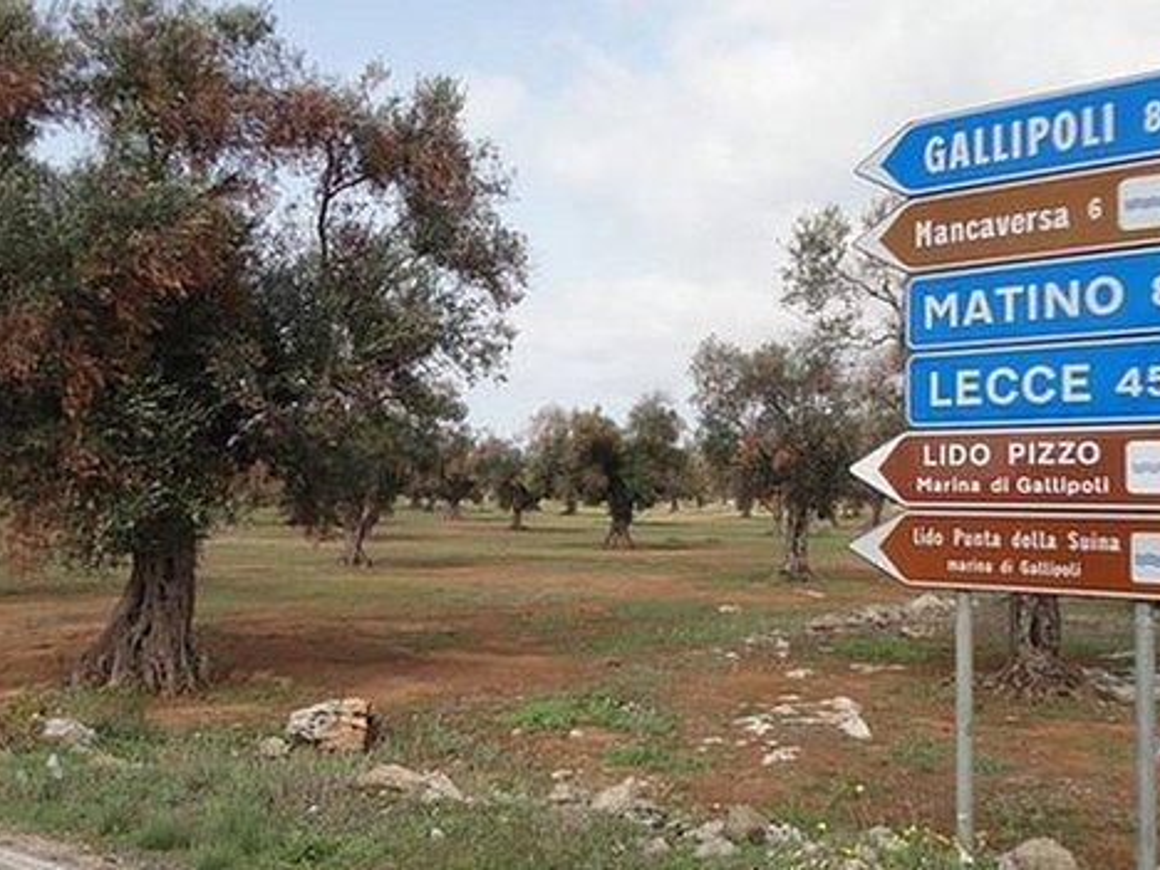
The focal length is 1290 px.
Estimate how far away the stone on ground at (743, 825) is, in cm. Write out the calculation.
Edge pixels: (724, 823), (768, 823)
Actual size ≈ 28.6 cm
Size in the image = 768 - 724 = 44 px
Depth = focal length × actual size / size in the image = 1290 × 28.6 / 44 = 838.5 cm
